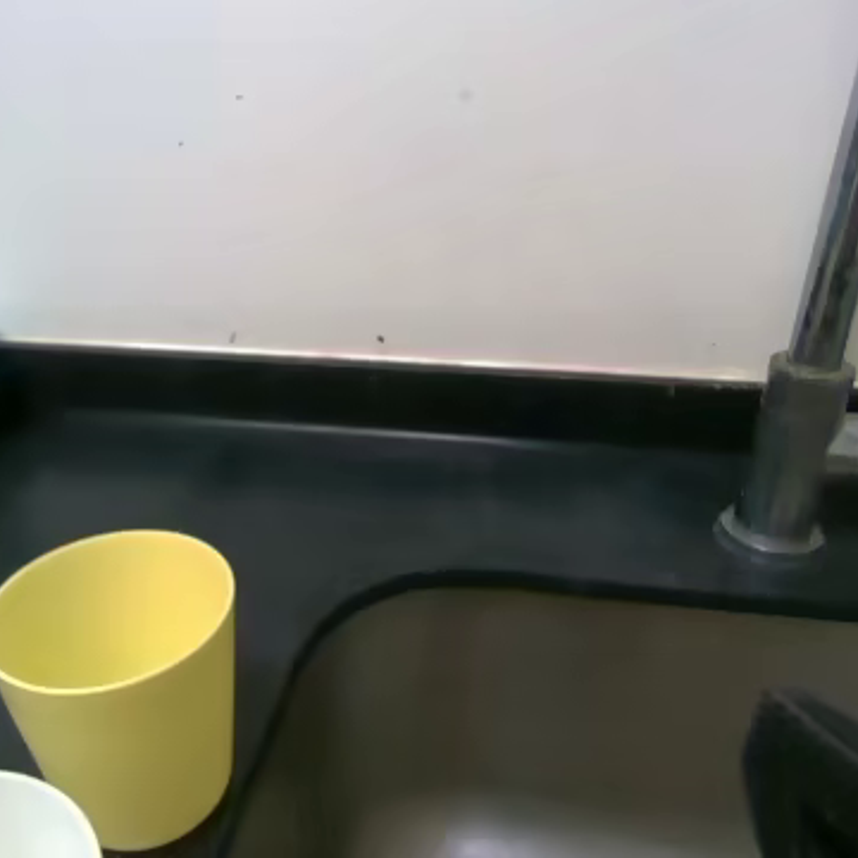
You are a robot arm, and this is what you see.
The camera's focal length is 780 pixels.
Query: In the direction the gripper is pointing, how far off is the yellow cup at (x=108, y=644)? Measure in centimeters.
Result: Around 13.2 centimeters forward.
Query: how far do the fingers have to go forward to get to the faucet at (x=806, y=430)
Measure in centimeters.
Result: That'd be 23.9 centimeters.
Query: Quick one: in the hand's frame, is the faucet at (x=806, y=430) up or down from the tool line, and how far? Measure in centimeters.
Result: The gripper should go 8.9 centimeters down.
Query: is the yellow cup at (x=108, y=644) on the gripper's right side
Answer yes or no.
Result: no
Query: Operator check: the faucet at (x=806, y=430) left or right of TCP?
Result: The faucet at (x=806, y=430)? right.
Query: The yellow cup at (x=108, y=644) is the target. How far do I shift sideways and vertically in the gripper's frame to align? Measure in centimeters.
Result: You'd move 9.3 centimeters left and 12.1 centimeters down.
